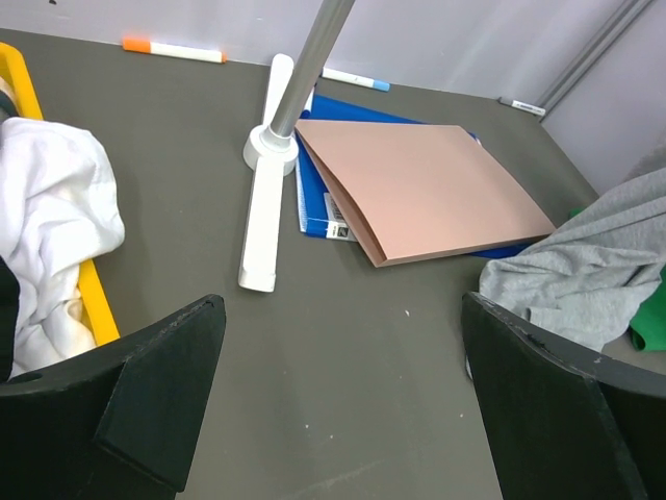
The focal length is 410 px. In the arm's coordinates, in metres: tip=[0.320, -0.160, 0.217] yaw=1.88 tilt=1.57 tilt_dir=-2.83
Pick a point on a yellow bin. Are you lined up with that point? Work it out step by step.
Yellow bin: at (98, 318)
Where the gripper would land if lowered straight down: (243, 443)
Gap right in the picture: about -0.108 m
Gap up in the picture: about 0.044 m
Picture right, in the arm's axes = (cos(yaw), sin(yaw)) = (cos(1.88), sin(1.88)) = (-0.304, 0.953)
Picture up, in the arm's axes = (-sin(yaw), cos(yaw)) = (-0.953, -0.304)
Move = gap right * picture right + gap up * picture up = -0.108 * (-0.304, 0.953) + 0.044 * (-0.953, -0.304) = (-0.009, -0.116) m
Target = tip + move = (0.320, -0.160) + (-0.009, -0.116) = (0.311, -0.276) m
Distance to move = sqrt((-0.009)^2 + (-0.116)^2) = 0.116 m
Lined up (within 0.02 m)? 0.116 >= 0.02, so no
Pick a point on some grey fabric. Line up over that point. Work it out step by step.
Grey fabric: at (579, 283)
Where the gripper would land if lowered straight down: (243, 443)
Gap right in the picture: about 0.328 m
Gap up in the picture: about 0.180 m
Picture right, in the arm's axes = (cos(yaw), sin(yaw)) = (cos(1.88), sin(1.88)) = (-0.304, 0.953)
Picture up, in the arm's axes = (-sin(yaw), cos(yaw)) = (-0.953, -0.304)
Move = gap right * picture right + gap up * picture up = 0.328 * (-0.304, 0.953) + 0.180 * (-0.953, -0.304) = (-0.271, 0.258) m
Target = tip + move = (0.320, -0.160) + (-0.271, 0.258) = (0.049, 0.098) m
Distance to move = sqrt((-0.271)^2 + 0.258^2) = 0.374 m
Lined up before the move (within 0.02 m)? 0.374 >= 0.02, so no
